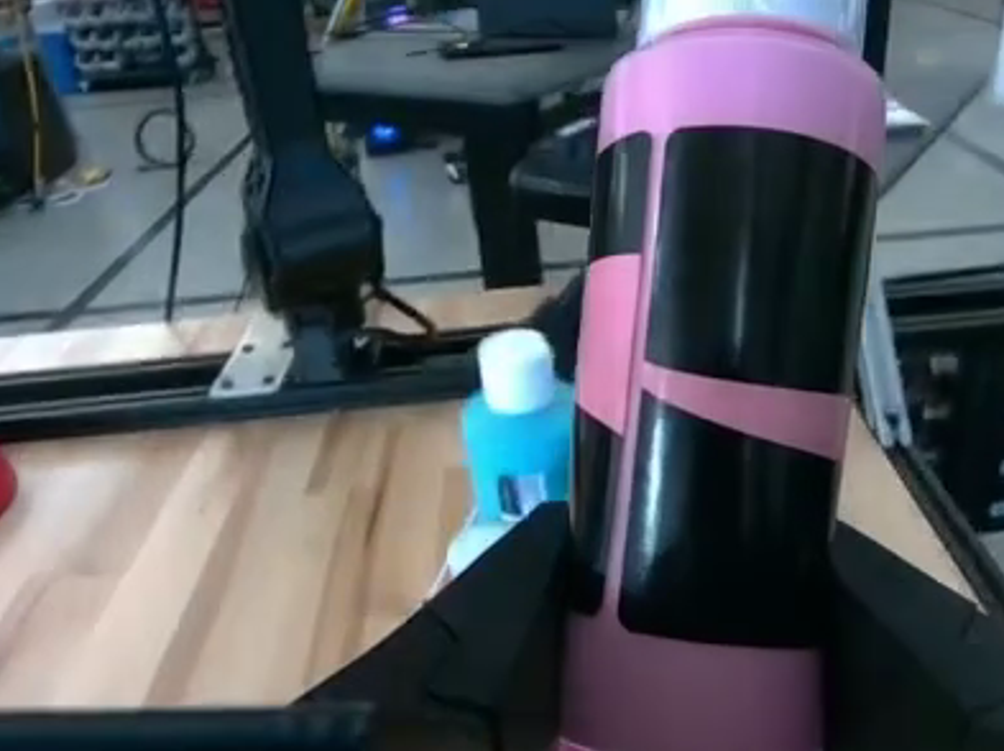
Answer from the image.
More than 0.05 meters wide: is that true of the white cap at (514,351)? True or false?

False

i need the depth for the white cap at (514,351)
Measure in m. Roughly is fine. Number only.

0.31

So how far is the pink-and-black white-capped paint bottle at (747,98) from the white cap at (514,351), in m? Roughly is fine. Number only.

0.23

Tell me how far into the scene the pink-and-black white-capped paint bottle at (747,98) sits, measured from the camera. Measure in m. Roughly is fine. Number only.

0.08

